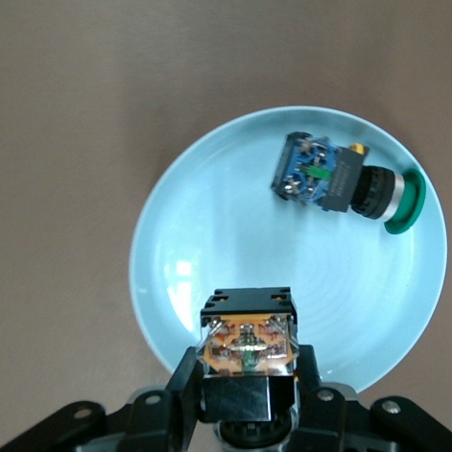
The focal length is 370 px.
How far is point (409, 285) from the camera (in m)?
0.241
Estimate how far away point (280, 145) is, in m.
0.208
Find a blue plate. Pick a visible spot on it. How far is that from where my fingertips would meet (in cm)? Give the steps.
Where the fingertips would meet: at (250, 366), depth: about 16.4 cm
Blue plate: at (214, 228), depth: about 21.5 cm
Forward = object depth - fingertip depth = 21.5 - 16.4 = 5.1 cm
Right of the fingertips: about -2.4 cm
Down from the fingertips: about -6.1 cm
Straight-line distance = sqrt(forward^2 + right^2 + down^2) = sqrt(5.1^2 + (-2.4)^2 + (-6.1)^2) = 8.3 cm
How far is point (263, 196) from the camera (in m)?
0.215
